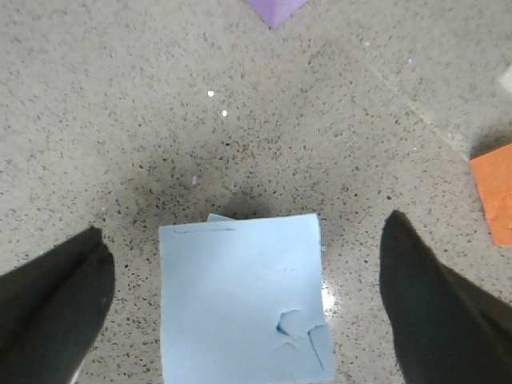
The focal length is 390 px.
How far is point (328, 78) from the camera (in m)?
0.293
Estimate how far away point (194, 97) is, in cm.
28.3
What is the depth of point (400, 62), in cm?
30.0
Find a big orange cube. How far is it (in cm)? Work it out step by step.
Pixel: (491, 167)
Endpoints: (491, 152), (491, 233)
Apparent size = 233 - 152 = 81 px
Real size ~ 5.7 cm
Depth = focal length * real size / apparent size = 390 * 5.7 / 81 = 27.4 cm
